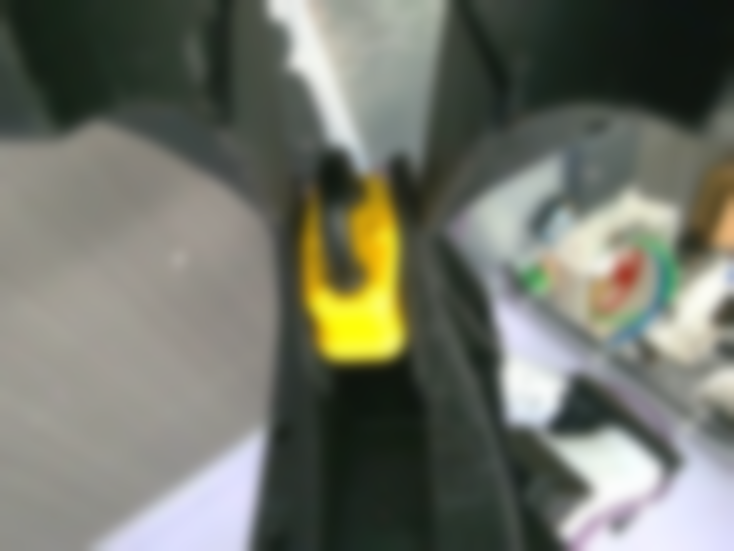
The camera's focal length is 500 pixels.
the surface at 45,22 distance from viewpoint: 3 centimeters
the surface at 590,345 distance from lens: 72 centimeters
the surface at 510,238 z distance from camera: 79 centimeters
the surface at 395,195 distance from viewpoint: 15 centimeters
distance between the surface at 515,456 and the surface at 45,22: 29 centimeters
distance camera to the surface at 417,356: 15 centimeters
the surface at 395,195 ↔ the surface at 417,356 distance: 5 centimeters
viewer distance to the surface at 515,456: 27 centimeters
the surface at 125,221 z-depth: 47 centimeters
